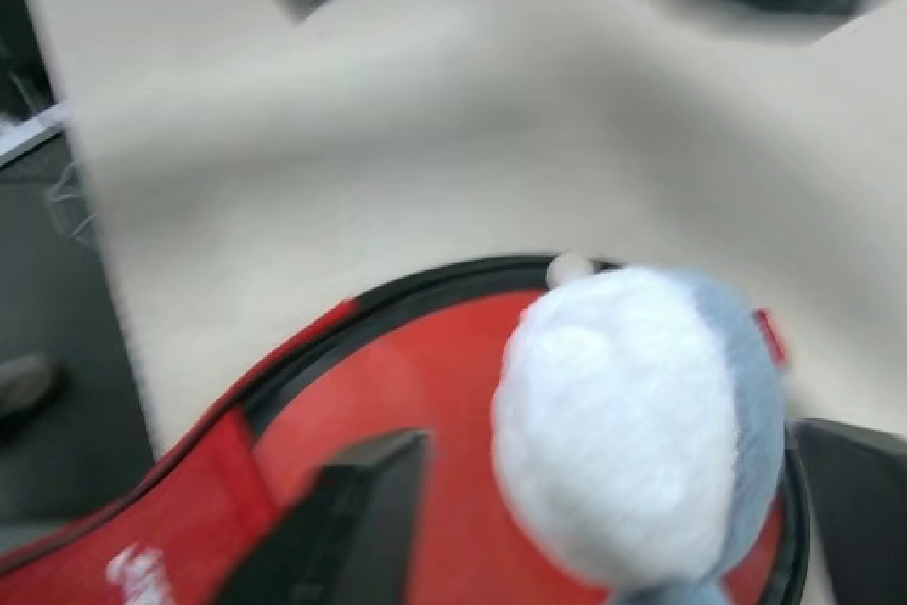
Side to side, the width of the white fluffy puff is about 2.1 in.
